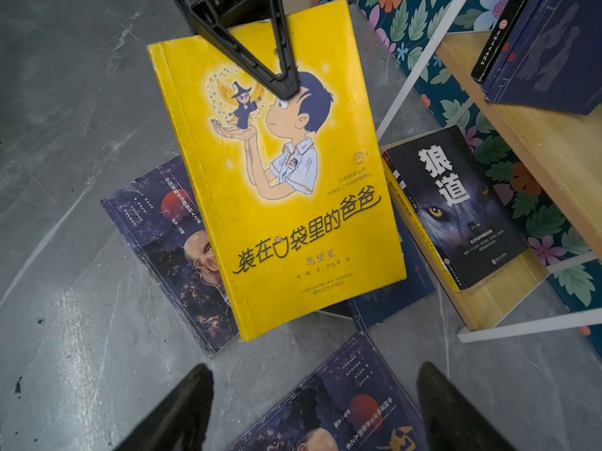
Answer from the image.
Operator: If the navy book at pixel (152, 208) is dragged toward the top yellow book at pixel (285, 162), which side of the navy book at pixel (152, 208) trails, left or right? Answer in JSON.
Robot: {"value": "left"}
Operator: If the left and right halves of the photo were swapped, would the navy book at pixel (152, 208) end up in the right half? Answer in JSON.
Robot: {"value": "yes"}
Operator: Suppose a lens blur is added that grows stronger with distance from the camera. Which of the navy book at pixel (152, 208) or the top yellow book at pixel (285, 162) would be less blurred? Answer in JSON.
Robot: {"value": "the top yellow book"}
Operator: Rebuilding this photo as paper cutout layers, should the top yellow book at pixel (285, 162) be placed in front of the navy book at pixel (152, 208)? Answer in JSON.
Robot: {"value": "yes"}
